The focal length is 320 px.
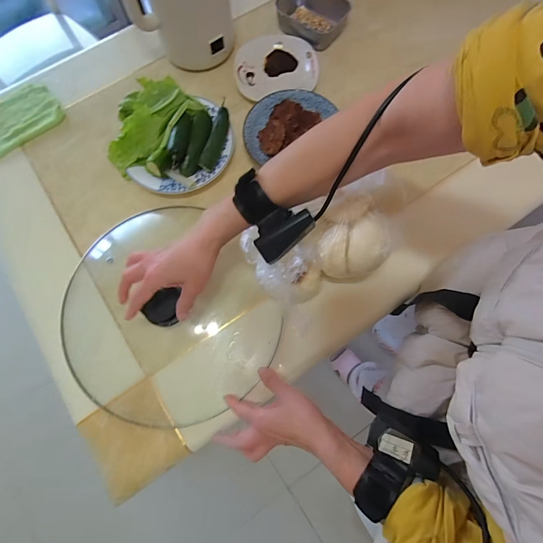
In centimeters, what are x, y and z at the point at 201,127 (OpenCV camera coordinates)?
(-12.1, -24.8, 56.2)

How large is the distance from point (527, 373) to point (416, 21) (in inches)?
30.21

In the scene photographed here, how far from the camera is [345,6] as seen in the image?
2.099ft

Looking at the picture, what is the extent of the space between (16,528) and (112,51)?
4.945 feet

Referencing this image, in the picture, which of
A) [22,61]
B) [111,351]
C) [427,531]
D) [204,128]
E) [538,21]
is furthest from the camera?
[22,61]

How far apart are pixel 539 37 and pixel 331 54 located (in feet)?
1.747

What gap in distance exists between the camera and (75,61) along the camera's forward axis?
0.627 meters

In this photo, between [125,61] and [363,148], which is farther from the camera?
[125,61]

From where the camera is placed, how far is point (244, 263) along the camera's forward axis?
0.521 m

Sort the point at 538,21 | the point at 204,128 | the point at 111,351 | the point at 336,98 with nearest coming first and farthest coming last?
the point at 538,21 → the point at 111,351 → the point at 204,128 → the point at 336,98

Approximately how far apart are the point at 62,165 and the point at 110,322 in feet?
0.998

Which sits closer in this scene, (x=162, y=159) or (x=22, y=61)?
(x=162, y=159)

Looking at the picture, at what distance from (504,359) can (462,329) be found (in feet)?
0.606

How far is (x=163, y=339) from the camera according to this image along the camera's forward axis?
1.664ft

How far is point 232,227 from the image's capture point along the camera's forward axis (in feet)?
1.177

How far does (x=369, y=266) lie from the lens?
18.07 inches

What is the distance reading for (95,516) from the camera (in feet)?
4.085

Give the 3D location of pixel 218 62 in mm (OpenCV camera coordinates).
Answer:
(-104, -408, 639)

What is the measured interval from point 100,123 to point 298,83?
0.387m

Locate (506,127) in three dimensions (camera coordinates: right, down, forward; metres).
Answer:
(0.157, -0.096, 0.222)

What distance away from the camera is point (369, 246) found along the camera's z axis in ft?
1.467

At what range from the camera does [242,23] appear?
0.669 metres
